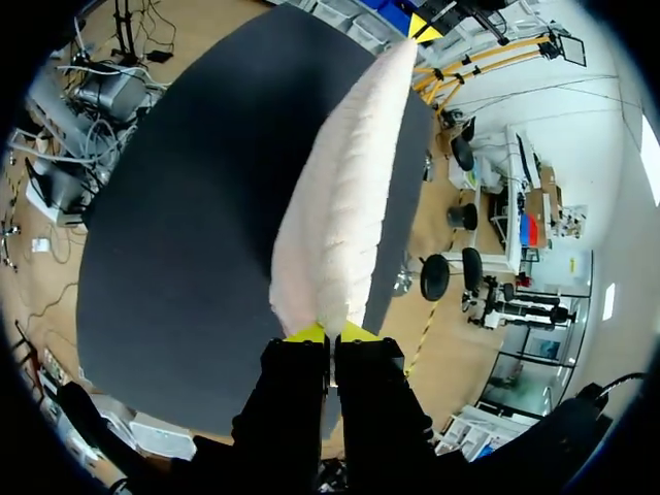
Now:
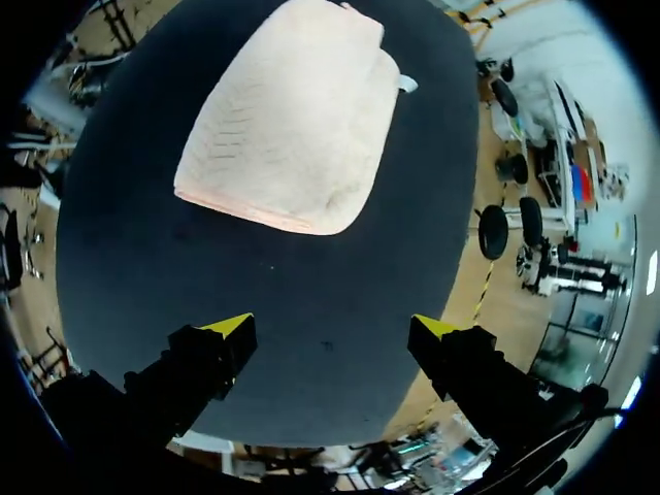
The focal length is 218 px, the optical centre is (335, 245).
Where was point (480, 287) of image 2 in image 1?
[423, 322]
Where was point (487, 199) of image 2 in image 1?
[436, 242]
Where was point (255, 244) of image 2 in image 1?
[255, 311]
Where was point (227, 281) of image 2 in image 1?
[237, 331]
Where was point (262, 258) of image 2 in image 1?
[259, 319]
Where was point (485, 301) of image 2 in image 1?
[429, 334]
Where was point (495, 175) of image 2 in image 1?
[446, 222]
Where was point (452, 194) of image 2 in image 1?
[383, 274]
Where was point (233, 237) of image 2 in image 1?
[241, 306]
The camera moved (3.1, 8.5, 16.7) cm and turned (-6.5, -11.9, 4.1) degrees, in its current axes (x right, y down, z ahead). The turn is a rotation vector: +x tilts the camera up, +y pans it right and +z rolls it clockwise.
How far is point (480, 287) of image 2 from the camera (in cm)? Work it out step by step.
Same point in image 1: (423, 322)
Lens distortion: too large to triangulate
Estimated depth ≈ 137.1 cm
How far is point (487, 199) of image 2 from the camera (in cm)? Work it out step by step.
Same point in image 1: (436, 242)
Lens distortion: too large to triangulate
Estimated depth ≈ 131.0 cm
